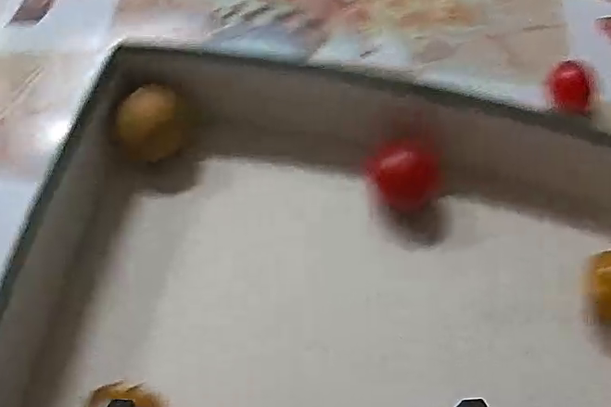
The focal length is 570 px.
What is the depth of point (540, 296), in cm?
17.2
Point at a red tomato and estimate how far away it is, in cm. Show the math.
Pixel: (401, 169)
Edges: (388, 144), (426, 205)
Span in the image = sqrt((426 - 388)**2 + (205 - 144)**2) = 72 px
Actual span ~ 2.3 cm
Distance = focal length * actual span / span in the image = 570 * 2.3 / 72 = 18.2 cm
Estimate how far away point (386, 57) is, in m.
0.211
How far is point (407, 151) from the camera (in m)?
0.170
